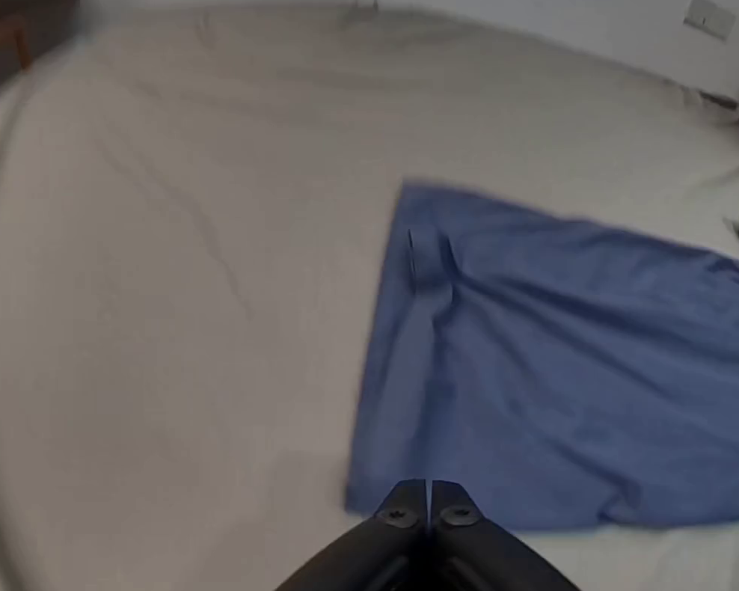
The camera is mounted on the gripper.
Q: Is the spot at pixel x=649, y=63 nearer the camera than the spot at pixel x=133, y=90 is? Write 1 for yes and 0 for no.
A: 0
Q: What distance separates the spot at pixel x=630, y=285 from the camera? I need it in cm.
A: About 35.4 centimetres
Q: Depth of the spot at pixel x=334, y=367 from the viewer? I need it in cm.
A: About 28.7 centimetres
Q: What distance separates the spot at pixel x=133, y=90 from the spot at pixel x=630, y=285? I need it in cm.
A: About 75.4 centimetres
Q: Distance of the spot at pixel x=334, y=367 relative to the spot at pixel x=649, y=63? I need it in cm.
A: About 134.2 centimetres
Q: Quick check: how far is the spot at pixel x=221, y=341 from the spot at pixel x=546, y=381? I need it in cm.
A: About 23.6 centimetres
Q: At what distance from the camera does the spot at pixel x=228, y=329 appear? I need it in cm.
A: About 30.3 centimetres
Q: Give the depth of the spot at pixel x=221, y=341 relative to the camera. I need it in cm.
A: About 29.6 centimetres
